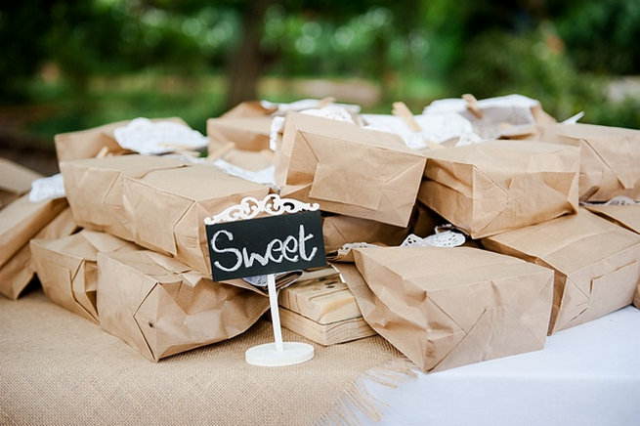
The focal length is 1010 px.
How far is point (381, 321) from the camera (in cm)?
91.0
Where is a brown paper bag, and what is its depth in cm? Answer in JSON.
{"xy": [451, 302], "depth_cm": 85.0}
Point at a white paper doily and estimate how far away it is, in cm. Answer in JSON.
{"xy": [158, 137], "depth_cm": 121.8}
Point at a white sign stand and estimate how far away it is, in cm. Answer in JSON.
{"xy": [278, 346], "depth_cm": 91.5}
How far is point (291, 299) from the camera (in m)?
0.963
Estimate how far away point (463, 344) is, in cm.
86.3
